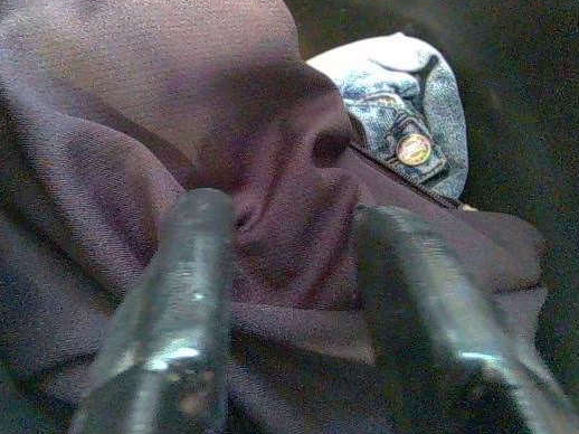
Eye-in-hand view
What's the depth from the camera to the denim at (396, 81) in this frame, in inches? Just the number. 10.1
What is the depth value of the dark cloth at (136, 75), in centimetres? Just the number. 12.6
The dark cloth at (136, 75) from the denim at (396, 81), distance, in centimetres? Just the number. 17.5
